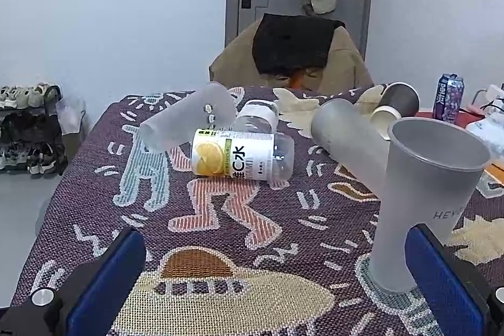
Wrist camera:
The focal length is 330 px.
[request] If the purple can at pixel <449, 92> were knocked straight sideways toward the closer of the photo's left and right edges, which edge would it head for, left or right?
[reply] Right.
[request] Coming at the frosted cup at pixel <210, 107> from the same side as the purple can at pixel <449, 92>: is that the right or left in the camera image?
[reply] Right.
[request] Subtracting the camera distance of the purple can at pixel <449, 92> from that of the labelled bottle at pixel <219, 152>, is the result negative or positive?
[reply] Negative.
